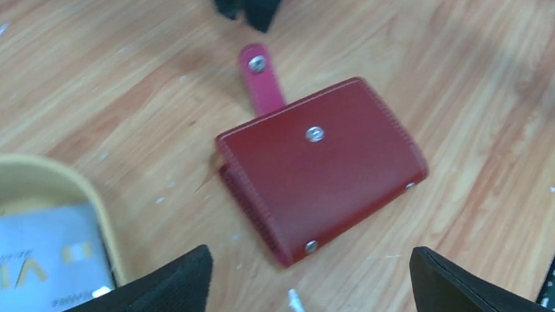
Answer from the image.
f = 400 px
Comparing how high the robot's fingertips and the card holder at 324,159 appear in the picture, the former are lower.
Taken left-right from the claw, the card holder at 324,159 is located 5 mm right.
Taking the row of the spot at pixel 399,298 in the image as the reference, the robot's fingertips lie above it.
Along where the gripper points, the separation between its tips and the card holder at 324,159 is 81 mm.
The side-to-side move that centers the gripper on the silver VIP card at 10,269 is 124 mm left.
